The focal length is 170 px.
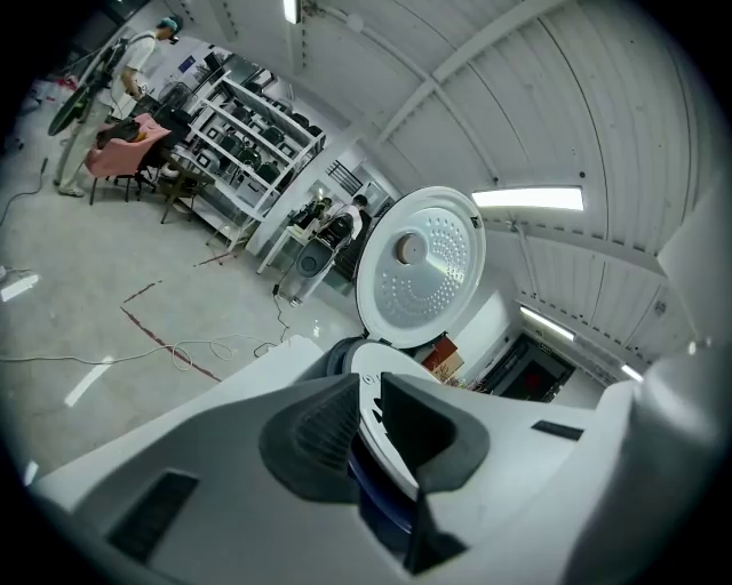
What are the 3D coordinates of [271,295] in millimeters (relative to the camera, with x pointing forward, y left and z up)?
(1934, 1199, -56)

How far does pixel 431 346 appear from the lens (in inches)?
120.03

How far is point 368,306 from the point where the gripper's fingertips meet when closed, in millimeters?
123

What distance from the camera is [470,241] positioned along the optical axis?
0.274 m

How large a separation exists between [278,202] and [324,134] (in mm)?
1201

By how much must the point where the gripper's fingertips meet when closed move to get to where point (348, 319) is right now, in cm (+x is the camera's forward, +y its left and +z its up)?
(302.7, 41.1, -47.5)

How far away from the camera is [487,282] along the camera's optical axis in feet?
10.189

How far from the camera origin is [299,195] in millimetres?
2380

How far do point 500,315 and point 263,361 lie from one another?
424.6 centimetres

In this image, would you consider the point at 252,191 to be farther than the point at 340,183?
No

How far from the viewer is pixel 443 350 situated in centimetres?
299.9

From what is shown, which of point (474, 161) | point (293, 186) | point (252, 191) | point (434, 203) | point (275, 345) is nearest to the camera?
point (434, 203)

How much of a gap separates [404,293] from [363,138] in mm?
3150

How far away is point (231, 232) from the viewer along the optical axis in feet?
6.091

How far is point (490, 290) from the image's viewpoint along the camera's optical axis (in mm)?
2986

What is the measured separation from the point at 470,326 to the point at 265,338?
3317 mm

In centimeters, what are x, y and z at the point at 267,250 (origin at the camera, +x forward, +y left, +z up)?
(264.2, 175.2, 68.2)

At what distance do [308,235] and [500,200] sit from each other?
2.306m

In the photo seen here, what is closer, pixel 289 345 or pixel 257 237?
pixel 289 345

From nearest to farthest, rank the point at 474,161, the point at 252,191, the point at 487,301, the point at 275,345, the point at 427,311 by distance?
the point at 427,311 → the point at 275,345 → the point at 474,161 → the point at 252,191 → the point at 487,301

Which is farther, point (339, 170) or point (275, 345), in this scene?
point (339, 170)

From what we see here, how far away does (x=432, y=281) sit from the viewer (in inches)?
10.97

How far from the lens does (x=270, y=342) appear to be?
1310 mm

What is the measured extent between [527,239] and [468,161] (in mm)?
1236

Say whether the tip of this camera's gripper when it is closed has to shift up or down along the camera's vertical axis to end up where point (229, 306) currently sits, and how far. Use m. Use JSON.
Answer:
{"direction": "down", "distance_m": 0.085}

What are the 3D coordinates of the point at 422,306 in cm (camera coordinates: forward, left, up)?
(29.3, -9.2, -2.8)

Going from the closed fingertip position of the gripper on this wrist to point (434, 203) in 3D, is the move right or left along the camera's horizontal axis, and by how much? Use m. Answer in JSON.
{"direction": "right", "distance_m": 0.077}
